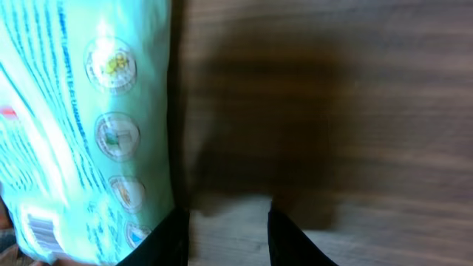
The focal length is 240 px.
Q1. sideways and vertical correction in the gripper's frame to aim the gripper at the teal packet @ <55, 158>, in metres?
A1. 0.07 left; 0.02 up

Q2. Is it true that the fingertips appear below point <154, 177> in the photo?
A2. yes

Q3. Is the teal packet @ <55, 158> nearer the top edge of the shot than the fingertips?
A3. yes

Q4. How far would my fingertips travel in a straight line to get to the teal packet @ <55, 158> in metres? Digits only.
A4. 0.08

